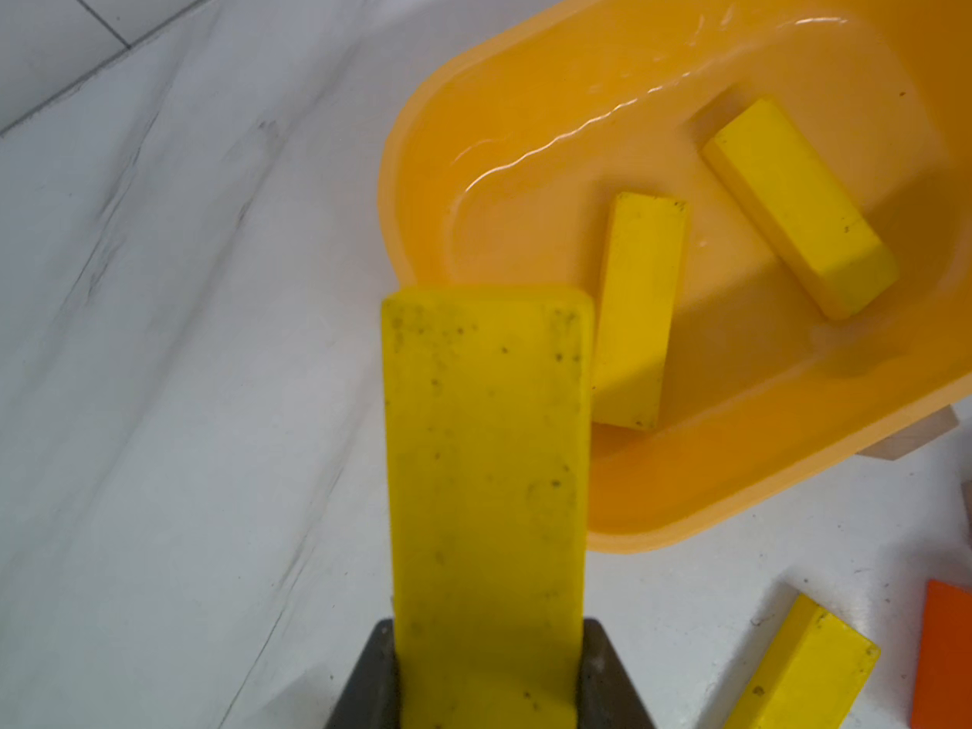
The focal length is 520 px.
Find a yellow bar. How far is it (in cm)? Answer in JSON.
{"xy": [482, 352], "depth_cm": 7.0}
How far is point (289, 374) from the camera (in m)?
0.231
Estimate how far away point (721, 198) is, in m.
0.229
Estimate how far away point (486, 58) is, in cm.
17.0
